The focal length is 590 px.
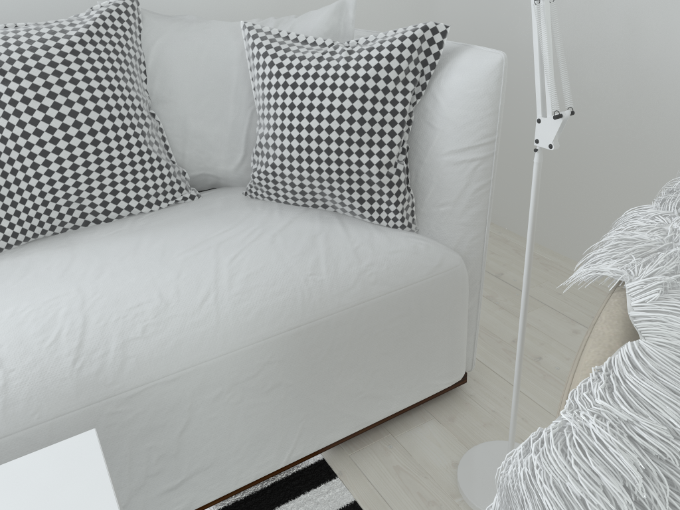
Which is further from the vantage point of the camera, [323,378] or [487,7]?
[487,7]

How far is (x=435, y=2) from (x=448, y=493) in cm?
172

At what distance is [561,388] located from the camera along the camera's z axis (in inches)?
54.9

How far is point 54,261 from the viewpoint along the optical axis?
1.11m

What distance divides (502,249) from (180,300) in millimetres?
1320

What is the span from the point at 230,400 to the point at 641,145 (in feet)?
4.25

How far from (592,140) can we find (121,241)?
4.42 ft

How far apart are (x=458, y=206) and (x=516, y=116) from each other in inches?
35.7

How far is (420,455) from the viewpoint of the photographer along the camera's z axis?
48.7 inches

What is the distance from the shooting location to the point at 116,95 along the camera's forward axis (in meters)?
1.24

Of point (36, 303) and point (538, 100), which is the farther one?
point (36, 303)

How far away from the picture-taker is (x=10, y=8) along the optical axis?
1.55 metres

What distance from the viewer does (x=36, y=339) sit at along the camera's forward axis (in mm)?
927

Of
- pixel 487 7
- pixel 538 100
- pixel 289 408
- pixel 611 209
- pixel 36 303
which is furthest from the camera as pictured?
pixel 487 7

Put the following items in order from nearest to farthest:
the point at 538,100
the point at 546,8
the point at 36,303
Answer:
the point at 546,8 < the point at 538,100 < the point at 36,303

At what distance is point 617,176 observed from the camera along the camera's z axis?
5.59 ft

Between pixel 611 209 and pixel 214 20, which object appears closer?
pixel 214 20

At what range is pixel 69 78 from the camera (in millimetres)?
1201

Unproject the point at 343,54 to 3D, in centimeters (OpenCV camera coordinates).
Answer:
(1, -40, 118)

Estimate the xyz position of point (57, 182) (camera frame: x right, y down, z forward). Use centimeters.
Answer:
(-56, -15, 117)

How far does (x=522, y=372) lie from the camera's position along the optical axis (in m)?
1.45

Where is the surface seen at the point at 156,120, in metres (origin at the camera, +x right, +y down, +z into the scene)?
(-0.43, -0.31, 1.37)

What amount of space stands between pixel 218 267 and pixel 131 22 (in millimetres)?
648
